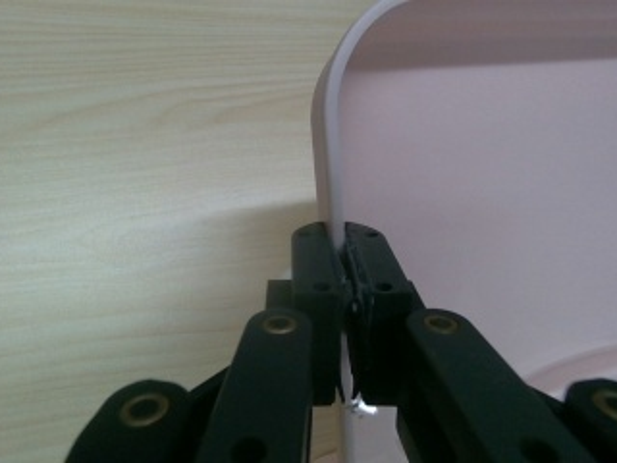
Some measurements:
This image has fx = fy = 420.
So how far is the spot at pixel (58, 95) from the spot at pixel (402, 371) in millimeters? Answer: about 238 millimetres
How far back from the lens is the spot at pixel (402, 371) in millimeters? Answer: about 80 millimetres
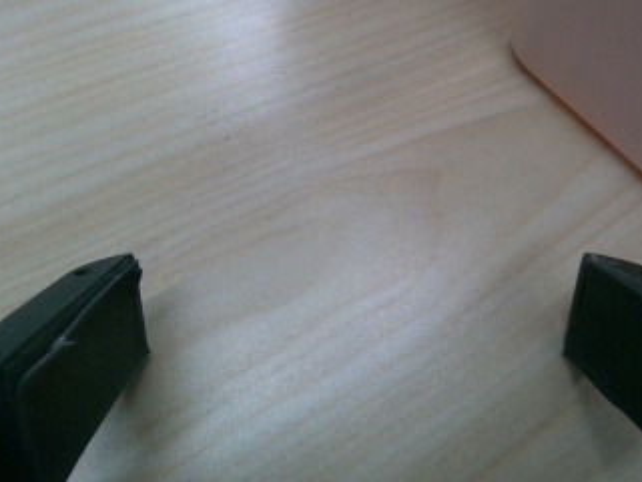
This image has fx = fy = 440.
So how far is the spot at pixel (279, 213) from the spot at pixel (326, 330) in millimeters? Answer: about 33 millimetres
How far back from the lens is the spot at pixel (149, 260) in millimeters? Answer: about 106 millimetres
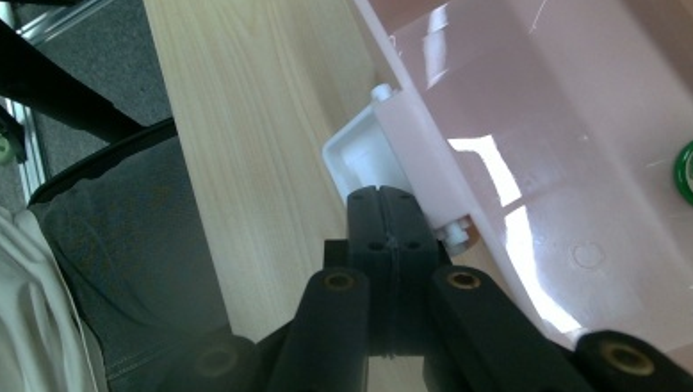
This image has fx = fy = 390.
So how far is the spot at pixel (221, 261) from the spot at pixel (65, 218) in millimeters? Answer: about 208 millimetres
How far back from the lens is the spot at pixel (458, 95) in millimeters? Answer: about 211 millimetres
